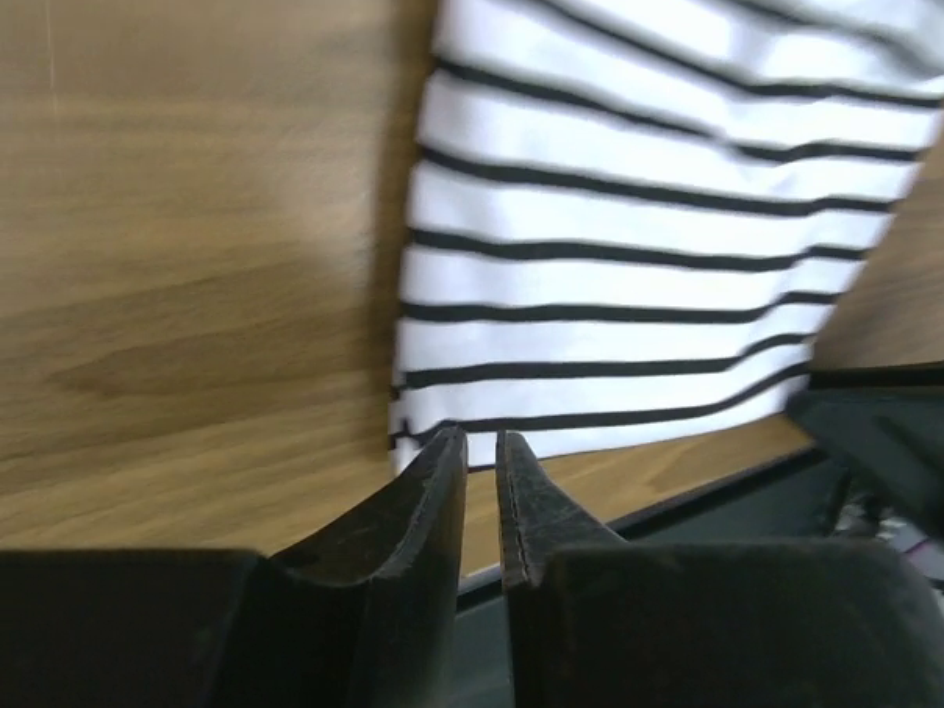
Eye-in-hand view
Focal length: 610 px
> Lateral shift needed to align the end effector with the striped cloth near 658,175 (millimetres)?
right 50 mm
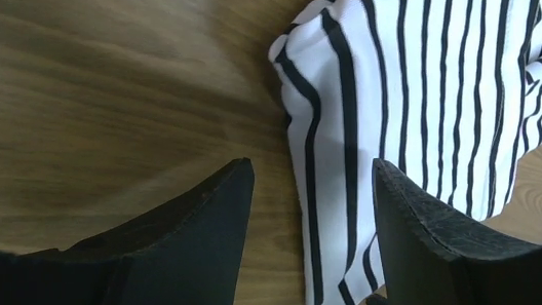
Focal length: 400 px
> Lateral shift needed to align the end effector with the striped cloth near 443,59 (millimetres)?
right 63 mm
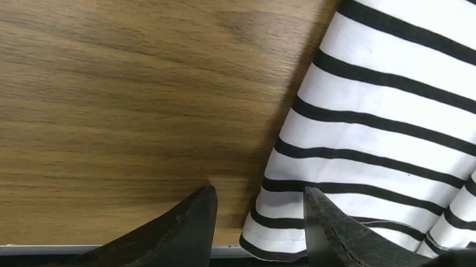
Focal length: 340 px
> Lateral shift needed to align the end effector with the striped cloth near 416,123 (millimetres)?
right 69 mm
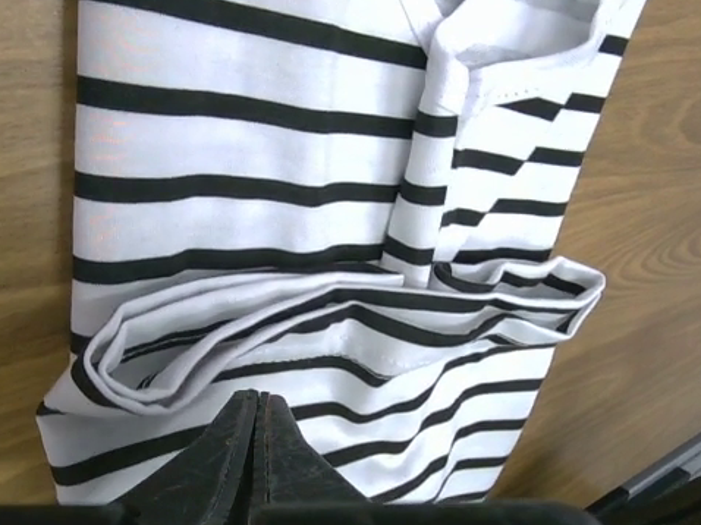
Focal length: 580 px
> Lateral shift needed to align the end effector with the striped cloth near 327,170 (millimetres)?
right 19 mm
